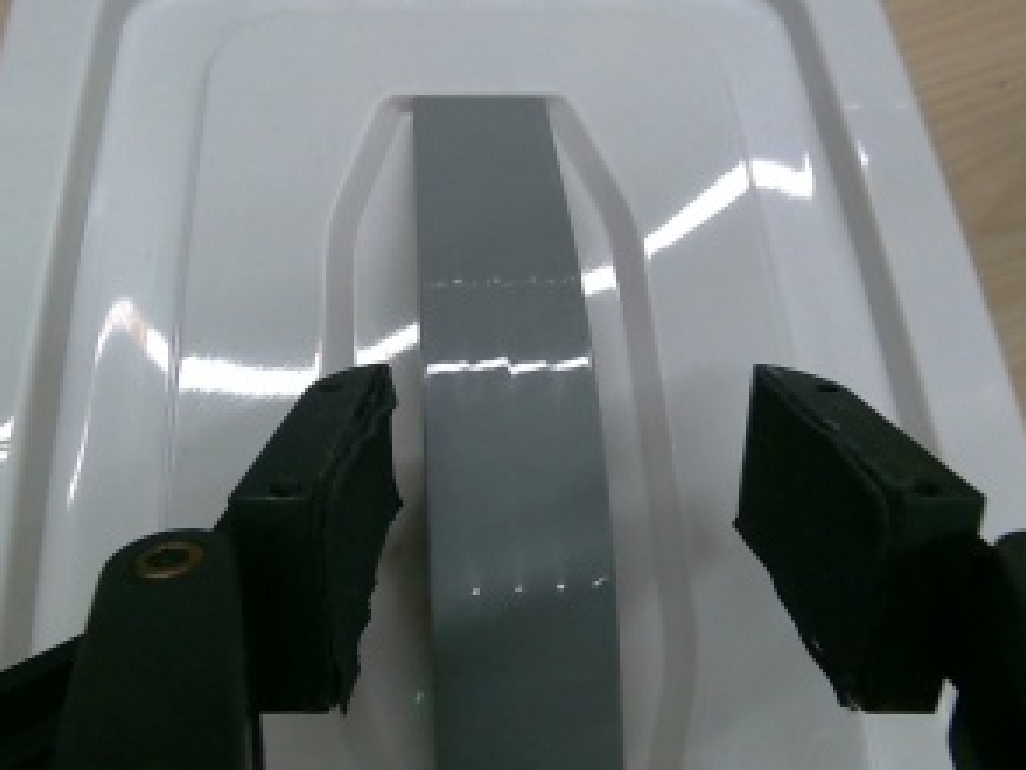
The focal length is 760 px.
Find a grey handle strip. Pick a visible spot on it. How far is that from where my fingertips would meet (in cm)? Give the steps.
Where the fingertips would meet: at (572, 439), depth ≈ 11.4 cm
Grey handle strip: at (516, 453), depth ≈ 9.2 cm
Forward = object depth − fingertip depth = 9.2 − 11.4 = -2.2 cm
Right of the fingertips ≈ -0.9 cm
Down from the fingertips ≈ 0.0 cm
Straight-line distance = √(forward² + right² + down²) = √((-2.2)² + (-0.9)² + 0.0²) = 2.4 cm
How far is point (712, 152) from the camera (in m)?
0.14
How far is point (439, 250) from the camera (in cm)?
10.2
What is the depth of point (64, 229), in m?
0.11
